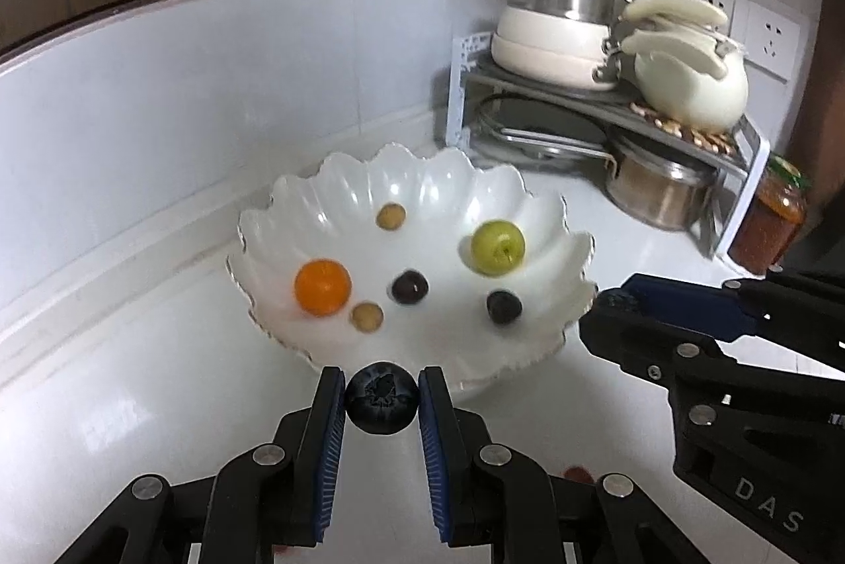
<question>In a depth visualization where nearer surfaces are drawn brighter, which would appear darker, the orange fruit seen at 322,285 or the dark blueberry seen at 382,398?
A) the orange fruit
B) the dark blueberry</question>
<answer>A) the orange fruit</answer>
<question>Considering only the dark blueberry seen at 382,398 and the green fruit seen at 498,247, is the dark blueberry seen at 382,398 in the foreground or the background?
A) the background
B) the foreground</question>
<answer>B) the foreground</answer>
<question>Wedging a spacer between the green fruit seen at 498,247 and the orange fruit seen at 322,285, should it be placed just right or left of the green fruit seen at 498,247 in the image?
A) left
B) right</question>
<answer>A) left</answer>
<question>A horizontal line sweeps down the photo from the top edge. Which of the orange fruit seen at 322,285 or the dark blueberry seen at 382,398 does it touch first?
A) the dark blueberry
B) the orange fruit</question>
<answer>B) the orange fruit</answer>
